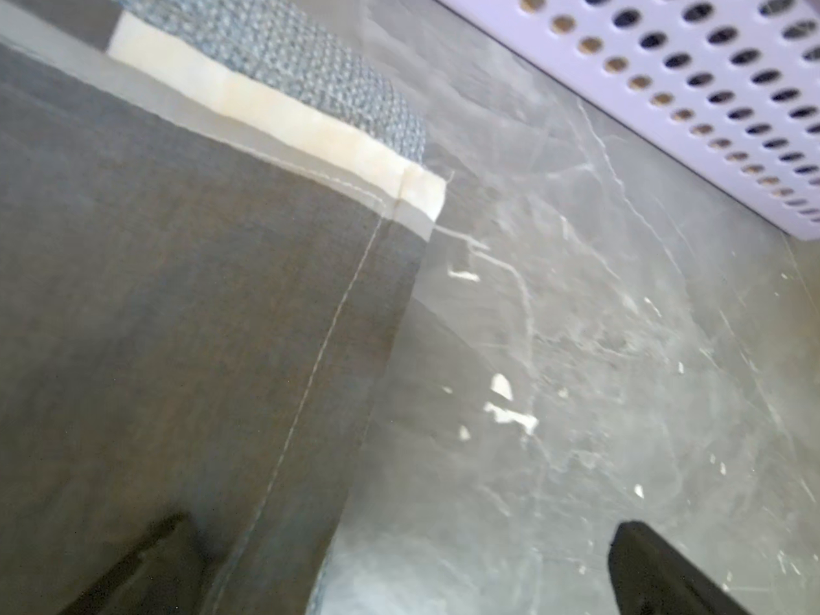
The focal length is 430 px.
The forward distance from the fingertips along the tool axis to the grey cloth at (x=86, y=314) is 20mm.
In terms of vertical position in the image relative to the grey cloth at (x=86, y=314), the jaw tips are further down.
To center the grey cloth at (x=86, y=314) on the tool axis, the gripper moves 68mm to the left and 43mm up.
